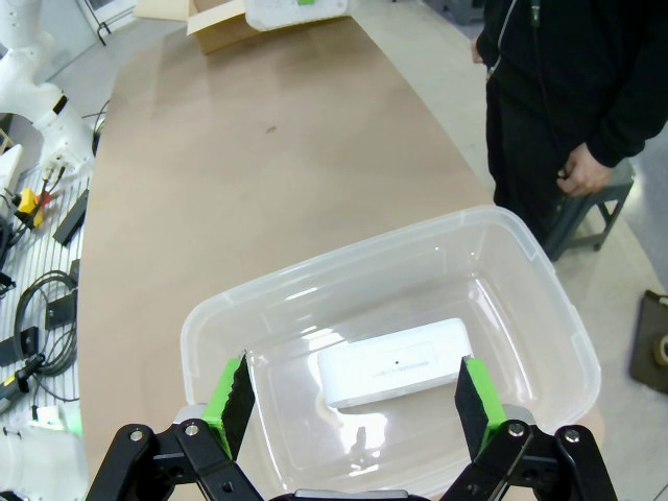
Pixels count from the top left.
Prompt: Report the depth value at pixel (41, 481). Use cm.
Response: Approximately 37.9 cm

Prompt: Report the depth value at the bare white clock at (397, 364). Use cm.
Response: Approximately 30.5 cm

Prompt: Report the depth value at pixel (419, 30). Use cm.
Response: Approximately 217.9 cm

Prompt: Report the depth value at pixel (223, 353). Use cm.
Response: Approximately 36.5 cm

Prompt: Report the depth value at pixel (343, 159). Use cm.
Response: Approximately 51.5 cm

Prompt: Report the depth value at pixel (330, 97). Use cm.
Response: Approximately 58.5 cm

